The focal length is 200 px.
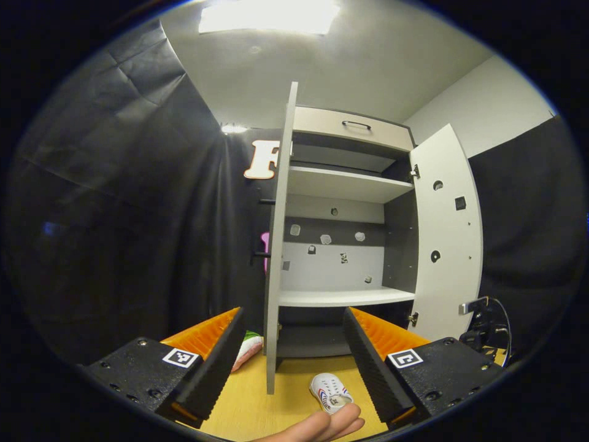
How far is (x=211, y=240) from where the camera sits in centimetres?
93.9

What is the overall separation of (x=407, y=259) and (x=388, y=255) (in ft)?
0.470

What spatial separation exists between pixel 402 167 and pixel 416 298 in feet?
1.837

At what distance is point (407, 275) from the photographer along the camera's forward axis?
23.68 inches

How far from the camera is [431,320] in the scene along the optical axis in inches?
15.92

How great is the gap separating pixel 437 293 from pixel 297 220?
59.9 cm

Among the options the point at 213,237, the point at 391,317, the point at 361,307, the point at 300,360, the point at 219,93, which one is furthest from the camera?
the point at 219,93

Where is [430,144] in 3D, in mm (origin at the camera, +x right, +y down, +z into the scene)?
(451, -292, 492)

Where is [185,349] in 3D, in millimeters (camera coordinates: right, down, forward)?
(-60, 79, 73)

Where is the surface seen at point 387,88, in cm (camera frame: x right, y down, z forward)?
(90.4, -147.9, 133.7)

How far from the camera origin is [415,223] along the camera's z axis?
0.596 meters

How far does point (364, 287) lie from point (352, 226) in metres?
0.304

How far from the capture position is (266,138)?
110.9 cm

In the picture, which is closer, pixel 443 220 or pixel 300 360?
pixel 443 220

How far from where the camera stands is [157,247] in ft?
1.858

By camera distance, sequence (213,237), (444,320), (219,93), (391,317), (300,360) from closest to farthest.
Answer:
(444,320), (300,360), (391,317), (213,237), (219,93)

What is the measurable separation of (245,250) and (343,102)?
1926mm

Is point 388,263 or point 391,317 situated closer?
point 391,317

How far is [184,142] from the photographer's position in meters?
0.672

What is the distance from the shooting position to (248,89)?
4.822 ft

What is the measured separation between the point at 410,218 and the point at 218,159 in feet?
3.369

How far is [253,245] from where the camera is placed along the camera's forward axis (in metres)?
0.965

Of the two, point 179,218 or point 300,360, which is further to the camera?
point 179,218
